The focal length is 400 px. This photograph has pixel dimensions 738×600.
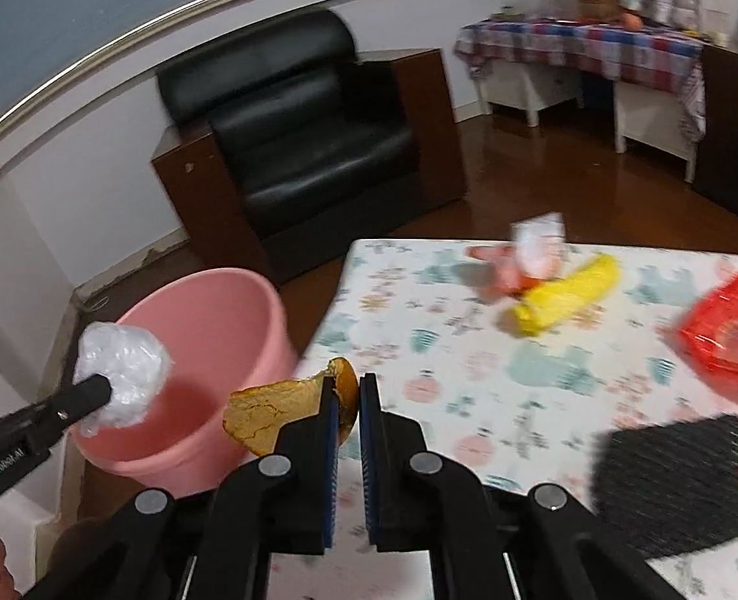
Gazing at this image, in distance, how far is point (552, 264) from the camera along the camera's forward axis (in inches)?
10.69

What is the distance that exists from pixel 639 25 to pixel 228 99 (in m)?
1.611

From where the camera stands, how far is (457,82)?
1872mm

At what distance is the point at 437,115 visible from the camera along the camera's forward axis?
112.6 centimetres

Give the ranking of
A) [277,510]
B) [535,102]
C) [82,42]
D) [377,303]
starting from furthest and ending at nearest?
1. [535,102]
2. [82,42]
3. [377,303]
4. [277,510]

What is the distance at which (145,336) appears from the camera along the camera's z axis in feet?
0.686

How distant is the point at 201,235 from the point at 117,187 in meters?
0.825

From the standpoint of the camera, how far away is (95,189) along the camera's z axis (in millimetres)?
1417

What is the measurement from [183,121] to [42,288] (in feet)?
3.108

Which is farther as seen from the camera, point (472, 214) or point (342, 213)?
point (472, 214)

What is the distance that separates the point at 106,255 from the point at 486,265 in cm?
185.6

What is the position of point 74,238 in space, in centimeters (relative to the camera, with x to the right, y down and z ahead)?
(-136.2, -27.7, 147.7)

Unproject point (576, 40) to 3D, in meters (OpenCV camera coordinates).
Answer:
(0.834, -1.005, 1.171)

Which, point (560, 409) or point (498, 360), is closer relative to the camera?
point (560, 409)

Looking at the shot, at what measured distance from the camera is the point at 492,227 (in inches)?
47.72

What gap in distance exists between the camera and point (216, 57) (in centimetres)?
124.3

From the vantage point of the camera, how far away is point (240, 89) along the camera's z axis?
1297 millimetres

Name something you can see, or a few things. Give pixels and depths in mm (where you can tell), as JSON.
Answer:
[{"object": "table", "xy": [483, 399], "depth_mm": 246}, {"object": "red wrapper", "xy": [736, 337]}, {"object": "bucket", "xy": [204, 327], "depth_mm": 410}, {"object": "brown-yellow peel", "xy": [275, 415]}, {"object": "yellow wrapper", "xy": [567, 298], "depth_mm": 251}]
